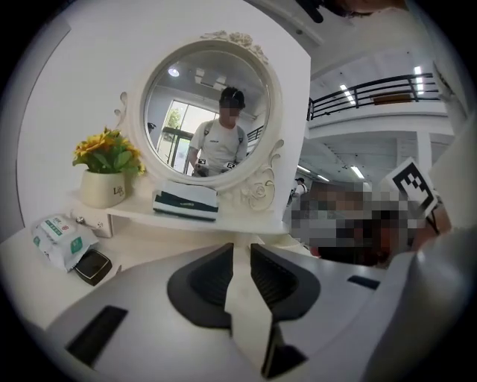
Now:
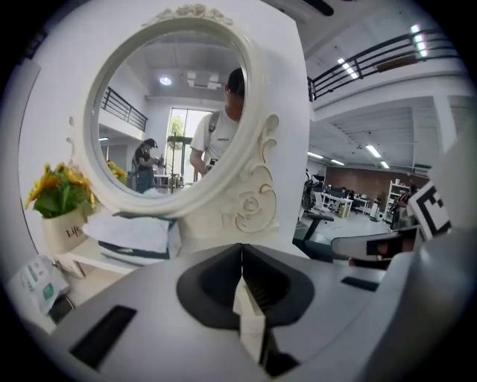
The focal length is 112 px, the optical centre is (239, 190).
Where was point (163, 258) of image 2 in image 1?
[216, 213]
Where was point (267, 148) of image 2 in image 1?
[274, 158]
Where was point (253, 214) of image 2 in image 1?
[261, 197]
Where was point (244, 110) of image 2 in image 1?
[265, 132]
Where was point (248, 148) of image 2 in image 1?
[264, 156]
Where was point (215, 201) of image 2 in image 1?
[239, 185]
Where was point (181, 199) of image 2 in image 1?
[218, 180]
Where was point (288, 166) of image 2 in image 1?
[283, 172]
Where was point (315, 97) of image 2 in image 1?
[312, 117]
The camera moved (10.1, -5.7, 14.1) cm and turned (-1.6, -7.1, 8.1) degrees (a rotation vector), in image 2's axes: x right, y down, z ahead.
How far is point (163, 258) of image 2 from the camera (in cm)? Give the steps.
In image 1: (216, 213)
Lens distortion: too large to triangulate
Estimated depth ~ 14.5 cm
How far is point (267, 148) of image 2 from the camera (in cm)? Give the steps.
In image 1: (274, 158)
Lens distortion: small
Without the rotation = (274, 158) rotated by (1.6, 7.1, -8.1) degrees = (285, 147)
Shift in x = 285 - 267 = 18 px
Pixels from centre = 285 - 239 = 46 px
Depth = (focal length * move right - pixels from centre * move ahead) / shift = (112 * 10.1 - 46 * 14.1) / 18 = (1131.2 - 648.6) / 18 = 482.6 / 18 = 26.8 cm
